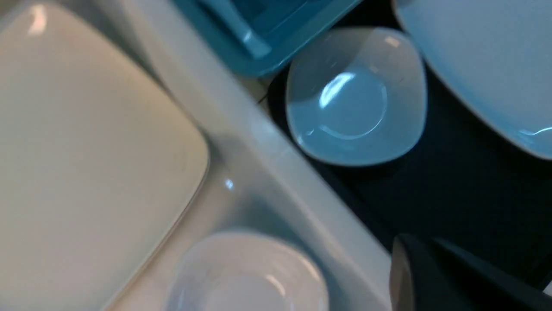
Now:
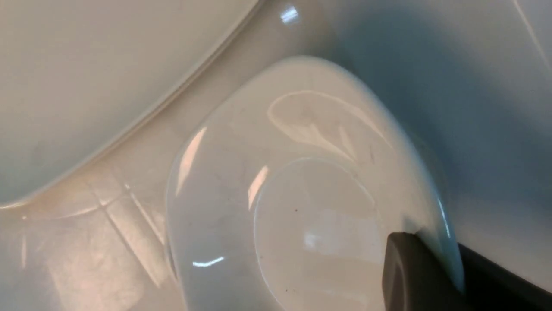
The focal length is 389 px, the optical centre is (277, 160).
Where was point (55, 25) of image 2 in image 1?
[70, 220]
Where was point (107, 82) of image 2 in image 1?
[105, 249]
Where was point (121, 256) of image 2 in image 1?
out of view
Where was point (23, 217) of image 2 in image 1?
out of view
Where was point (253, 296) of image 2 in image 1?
out of view
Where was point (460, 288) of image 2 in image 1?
on the gripper
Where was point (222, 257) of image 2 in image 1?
out of view
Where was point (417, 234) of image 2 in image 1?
on the gripper
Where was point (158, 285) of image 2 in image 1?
out of view
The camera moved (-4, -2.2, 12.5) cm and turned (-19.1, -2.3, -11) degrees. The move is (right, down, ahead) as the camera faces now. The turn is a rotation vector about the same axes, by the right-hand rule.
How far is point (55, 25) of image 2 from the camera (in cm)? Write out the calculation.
Match in image 1: (70, 220)
Lens distortion: small
With the camera's turn undone = (70, 220) rotated by (19.1, 2.3, 11) degrees = (90, 50)
Shift in x = 90 - 55 = 35 px
Pixels from centre = 90 - 277 = -187 px
Depth = (focal length * move right - pixels from centre * move ahead) / shift = (389 * (-4) - (-187) * 12.5) / 35 = (-1556 - (-2337.5)) / 35 = 781.5 / 35 = 22.3 cm
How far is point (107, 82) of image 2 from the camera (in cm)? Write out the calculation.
Match in image 1: (105, 249)
Lens distortion: small
With the camera's turn undone = (105, 249) rotated by (19.1, 2.3, 11) degrees = (123, 86)
Shift in x = 123 - 107 = 16 px
Pixels from centre = 123 - 277 = -154 px
Depth = (focal length * move right - pixels from centre * move ahead) / shift = (389 * (-4) - (-154) * 12.5) / 16 = (-1556 - (-1925)) / 16 = 369 / 16 = 23.1 cm
